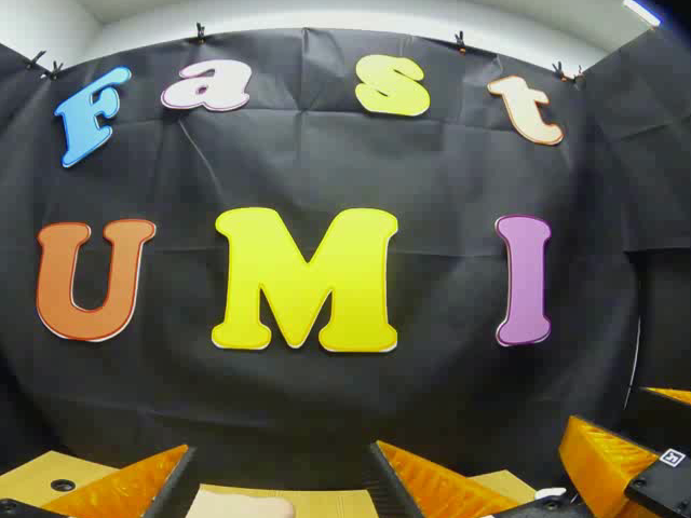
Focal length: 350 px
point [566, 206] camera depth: 0.739 m
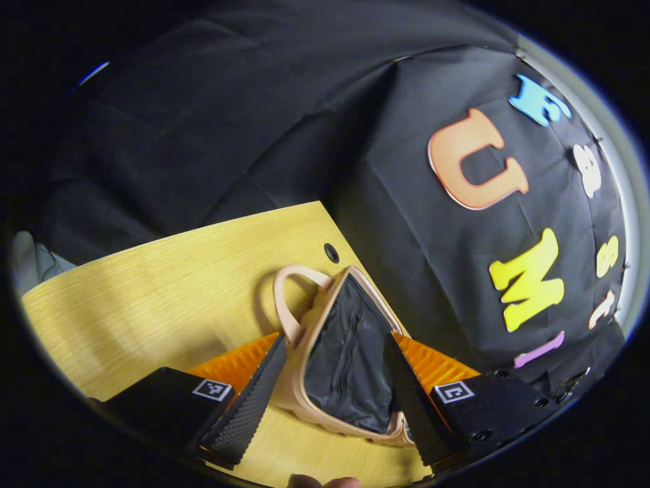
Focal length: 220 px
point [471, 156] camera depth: 0.404 m
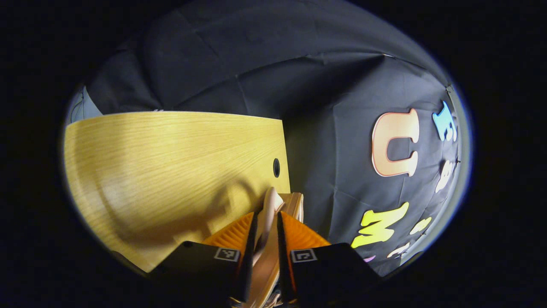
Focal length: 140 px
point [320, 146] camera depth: 0.399 m
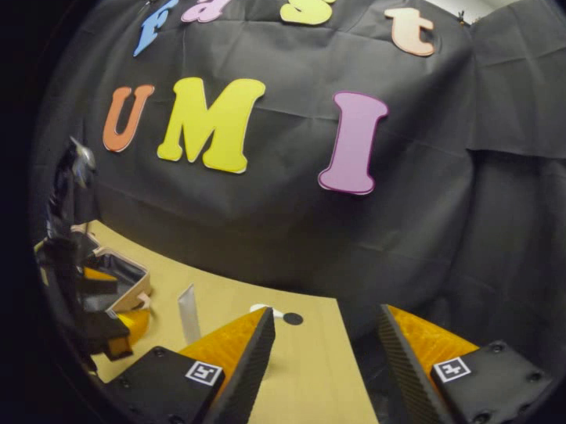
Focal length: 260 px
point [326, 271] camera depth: 0.782 m
